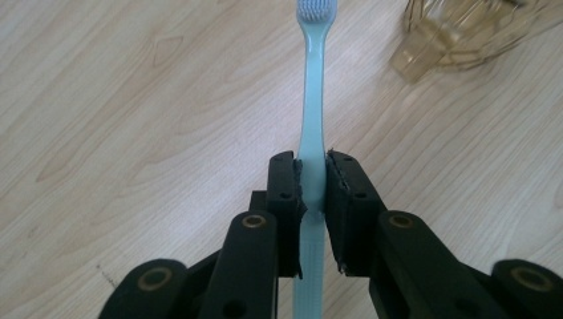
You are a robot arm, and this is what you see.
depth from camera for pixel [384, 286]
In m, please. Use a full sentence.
In camera coordinates, pixel [384, 286] has a depth of 0.071 m.

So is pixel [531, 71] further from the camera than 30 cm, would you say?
no

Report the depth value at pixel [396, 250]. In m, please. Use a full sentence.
Pixel [396, 250] is at a depth of 0.062 m.

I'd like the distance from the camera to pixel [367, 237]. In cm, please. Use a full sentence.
Pixel [367, 237] appears at a camera distance of 7.9 cm.

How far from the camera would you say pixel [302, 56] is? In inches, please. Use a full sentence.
In camera coordinates, pixel [302, 56] has a depth of 8.3 in.

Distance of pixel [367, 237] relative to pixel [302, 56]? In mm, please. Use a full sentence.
A straight line from pixel [302, 56] to pixel [367, 237] would be 163 mm long.

